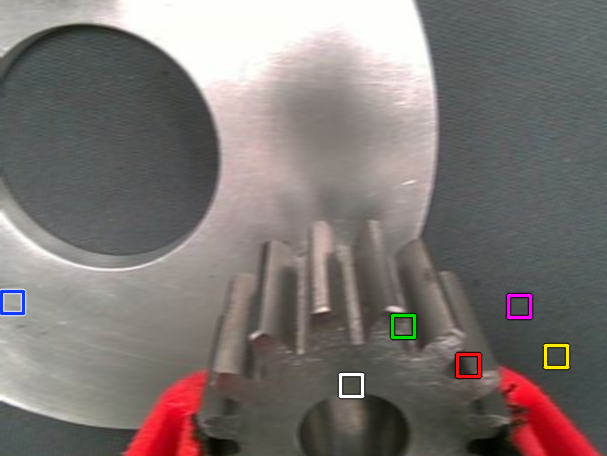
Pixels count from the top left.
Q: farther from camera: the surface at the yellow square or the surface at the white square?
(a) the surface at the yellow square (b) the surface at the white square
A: a
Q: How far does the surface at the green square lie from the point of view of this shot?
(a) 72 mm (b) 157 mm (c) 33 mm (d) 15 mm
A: a
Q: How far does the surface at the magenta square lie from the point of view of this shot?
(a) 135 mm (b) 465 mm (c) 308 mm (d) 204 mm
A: a
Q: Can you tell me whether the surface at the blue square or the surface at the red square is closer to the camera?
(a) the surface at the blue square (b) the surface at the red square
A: b
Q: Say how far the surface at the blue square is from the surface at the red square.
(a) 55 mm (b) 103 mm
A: b
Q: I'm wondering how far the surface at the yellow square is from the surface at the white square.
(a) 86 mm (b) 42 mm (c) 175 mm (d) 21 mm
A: a
